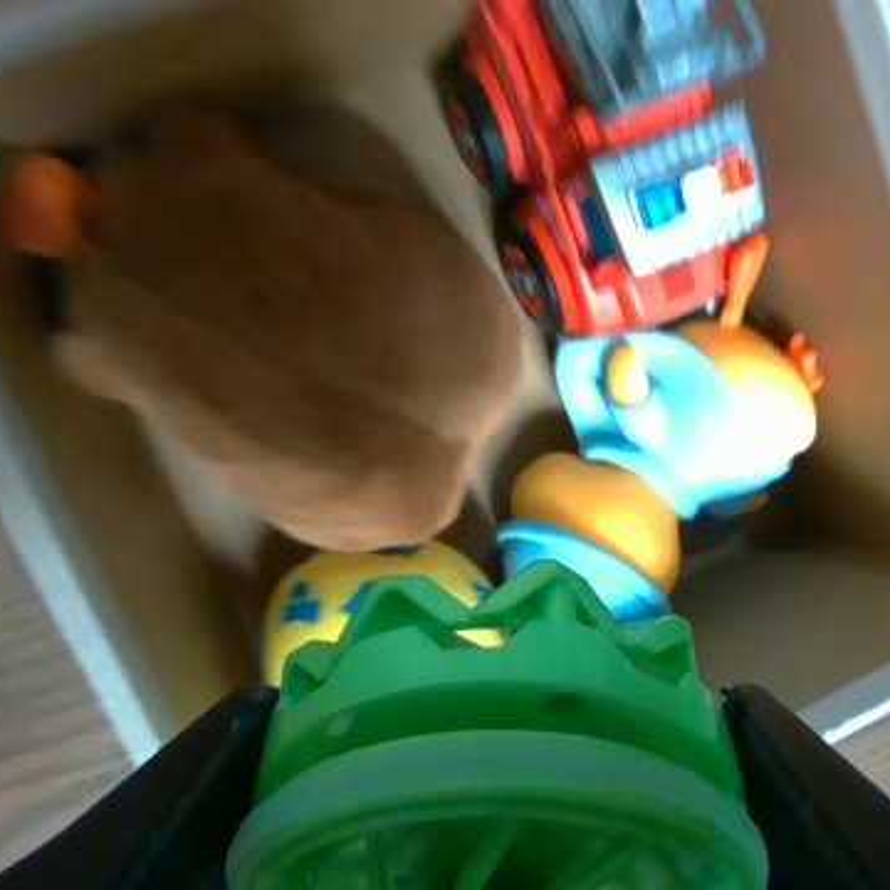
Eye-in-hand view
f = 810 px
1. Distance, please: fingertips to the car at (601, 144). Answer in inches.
The fingertips are 5.4 inches from the car at (601, 144).
